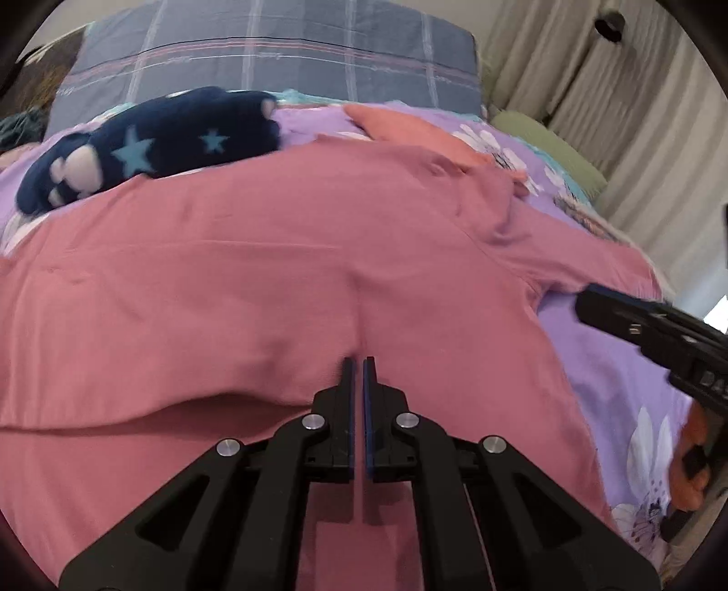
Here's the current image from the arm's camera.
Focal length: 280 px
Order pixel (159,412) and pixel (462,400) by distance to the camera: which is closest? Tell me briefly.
It looks like pixel (159,412) is nearer.

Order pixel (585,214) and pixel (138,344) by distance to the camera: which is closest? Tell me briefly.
It looks like pixel (138,344) is nearer.

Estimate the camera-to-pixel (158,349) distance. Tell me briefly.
It's about 9.8 cm away.

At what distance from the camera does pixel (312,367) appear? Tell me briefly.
About 11.8 cm.

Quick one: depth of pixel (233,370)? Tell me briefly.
Pixel (233,370) sits about 10.2 cm away.

